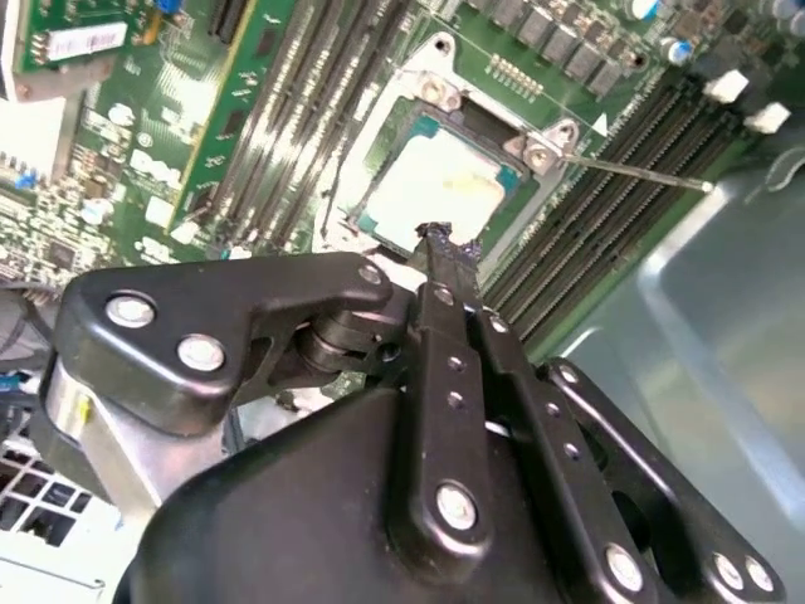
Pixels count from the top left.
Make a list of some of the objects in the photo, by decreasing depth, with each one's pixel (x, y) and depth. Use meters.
1. white plastic grid: [69, 545]; 0.225 m
2. green motherboard: [230, 128]; 0.175 m
3. blue capacitor: [676, 52]; 0.164 m
4. green RAM module: [255, 44]; 0.155 m
5. green RAM module: [52, 33]; 0.120 m

